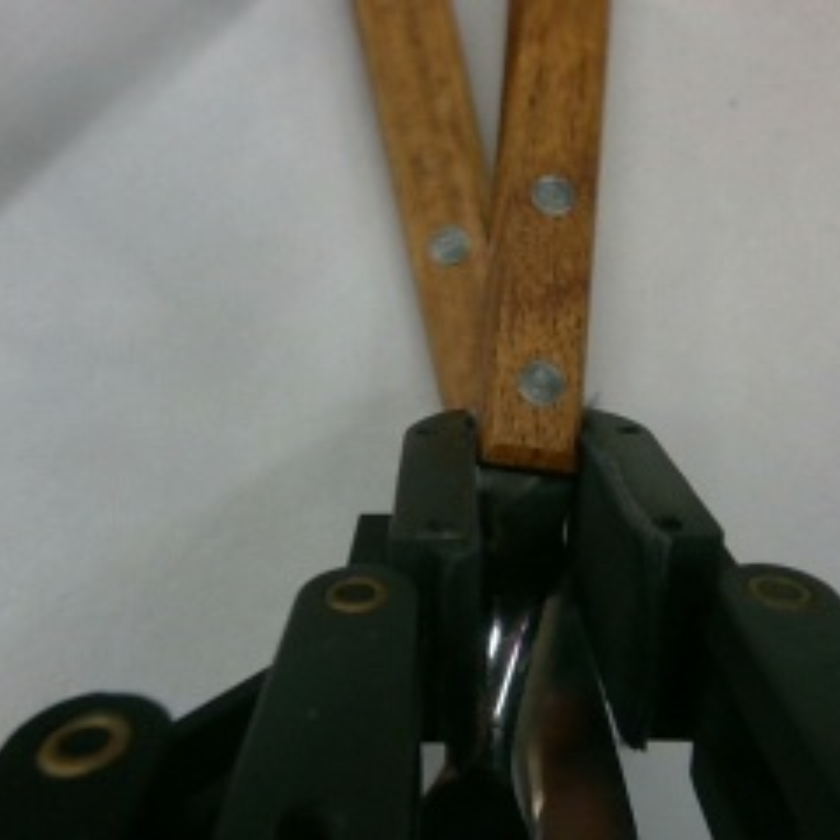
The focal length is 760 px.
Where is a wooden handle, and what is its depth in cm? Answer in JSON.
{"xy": [568, 113], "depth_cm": 9.1}
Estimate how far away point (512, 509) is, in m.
0.089
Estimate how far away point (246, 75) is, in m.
0.128
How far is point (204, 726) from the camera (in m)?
0.061
